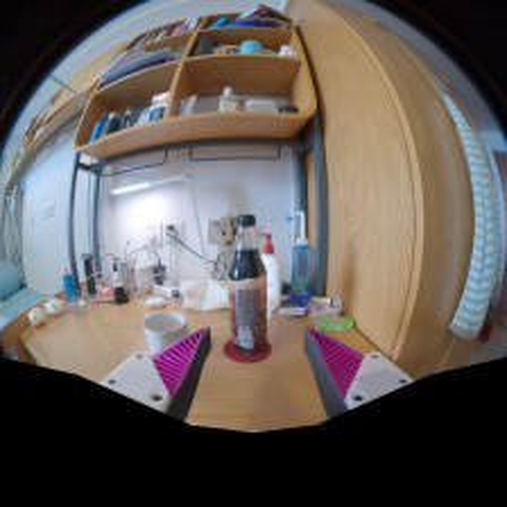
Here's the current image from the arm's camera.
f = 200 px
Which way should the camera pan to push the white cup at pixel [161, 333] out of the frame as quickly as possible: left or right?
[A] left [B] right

B

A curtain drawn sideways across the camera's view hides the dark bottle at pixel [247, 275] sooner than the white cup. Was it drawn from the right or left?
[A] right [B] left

A

